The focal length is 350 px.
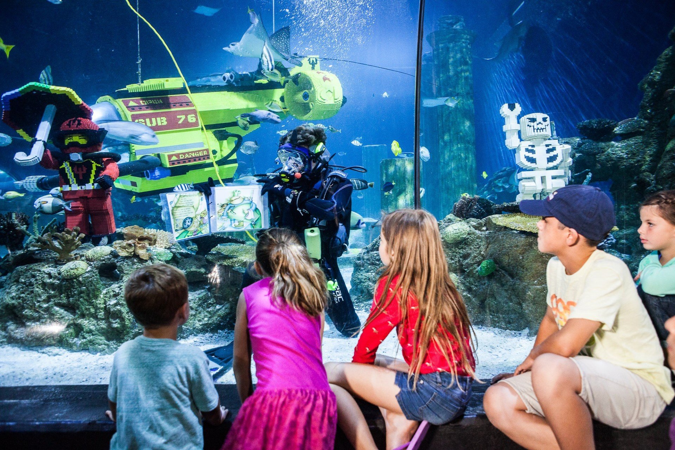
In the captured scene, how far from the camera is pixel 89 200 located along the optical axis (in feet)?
13.1

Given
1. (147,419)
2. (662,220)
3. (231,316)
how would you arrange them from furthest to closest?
(231,316), (662,220), (147,419)

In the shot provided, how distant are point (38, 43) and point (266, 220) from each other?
15.2 feet

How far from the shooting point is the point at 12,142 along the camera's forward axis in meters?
6.61

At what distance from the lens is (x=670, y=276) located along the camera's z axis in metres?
1.78

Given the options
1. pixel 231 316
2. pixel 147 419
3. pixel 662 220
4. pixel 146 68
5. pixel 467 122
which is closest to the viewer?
pixel 147 419

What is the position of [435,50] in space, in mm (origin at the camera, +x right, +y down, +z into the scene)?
(2478, -4424, 8930)

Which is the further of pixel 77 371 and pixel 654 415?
pixel 77 371

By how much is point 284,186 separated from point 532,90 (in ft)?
24.9

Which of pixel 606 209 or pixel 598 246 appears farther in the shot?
pixel 598 246

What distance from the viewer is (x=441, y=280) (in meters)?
1.52

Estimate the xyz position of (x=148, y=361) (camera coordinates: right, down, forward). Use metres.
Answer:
(-0.68, 0.49, 1.25)

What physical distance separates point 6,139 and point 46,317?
384cm

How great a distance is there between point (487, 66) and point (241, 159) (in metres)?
6.96

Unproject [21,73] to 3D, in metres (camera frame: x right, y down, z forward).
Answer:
(-4.78, -2.29, 5.32)

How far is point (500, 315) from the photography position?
158 inches

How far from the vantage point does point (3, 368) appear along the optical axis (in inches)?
126

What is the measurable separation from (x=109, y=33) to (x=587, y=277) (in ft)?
22.6

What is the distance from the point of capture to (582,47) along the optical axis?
688 cm

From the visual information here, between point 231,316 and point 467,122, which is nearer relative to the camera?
point 231,316

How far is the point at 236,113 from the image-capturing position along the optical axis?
203 inches

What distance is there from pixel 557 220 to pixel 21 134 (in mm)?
5252

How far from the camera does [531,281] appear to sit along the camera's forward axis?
3.93 metres
